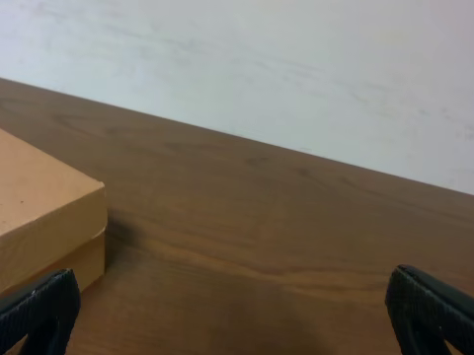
Left or right of the claw is the box at (12,216)?
Answer:
Left.
Question for the scene: gripper goes 20 centimeters ahead in its facing direction — is the box at (12,216) still beyond it?
Answer:
No.
